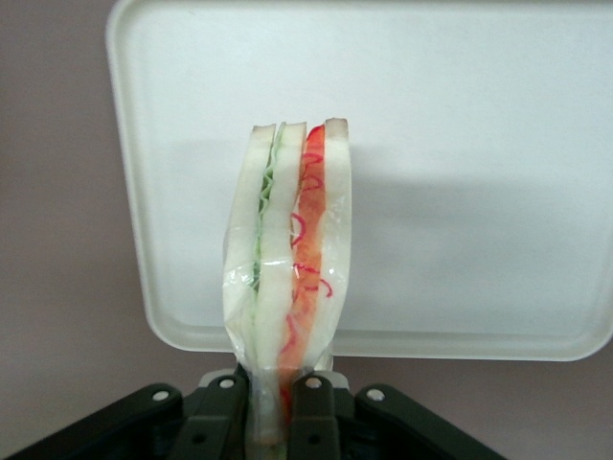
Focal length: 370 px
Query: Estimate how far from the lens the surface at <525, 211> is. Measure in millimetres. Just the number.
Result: 275
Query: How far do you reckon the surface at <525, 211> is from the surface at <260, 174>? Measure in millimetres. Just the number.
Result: 213
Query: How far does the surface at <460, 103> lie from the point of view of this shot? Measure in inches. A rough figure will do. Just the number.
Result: 10
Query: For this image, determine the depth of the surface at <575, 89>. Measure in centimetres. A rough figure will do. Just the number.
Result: 25
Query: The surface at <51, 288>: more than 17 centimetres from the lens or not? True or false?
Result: true
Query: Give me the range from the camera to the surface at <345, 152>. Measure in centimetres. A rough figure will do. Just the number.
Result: 17
